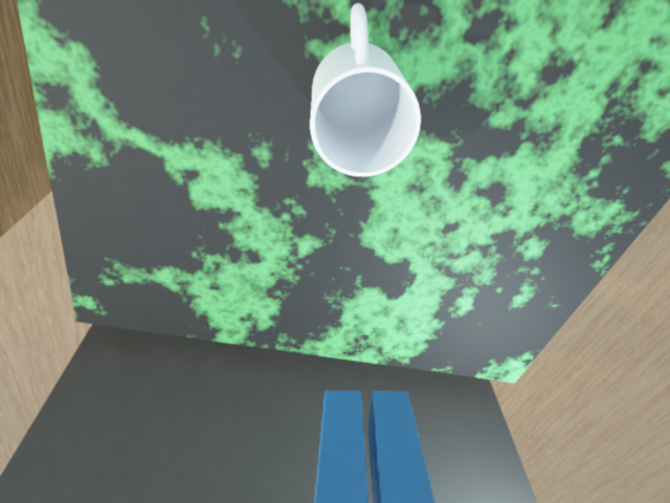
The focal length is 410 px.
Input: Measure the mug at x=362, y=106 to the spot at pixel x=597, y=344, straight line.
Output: 180.8 centimeters
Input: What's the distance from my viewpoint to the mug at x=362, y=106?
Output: 42.0 centimeters
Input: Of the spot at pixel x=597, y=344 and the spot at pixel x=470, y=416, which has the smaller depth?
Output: the spot at pixel x=470, y=416
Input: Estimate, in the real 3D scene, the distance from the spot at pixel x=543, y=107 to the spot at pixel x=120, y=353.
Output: 69.5 centimeters
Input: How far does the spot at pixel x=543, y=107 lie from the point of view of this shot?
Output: 43.0 centimeters
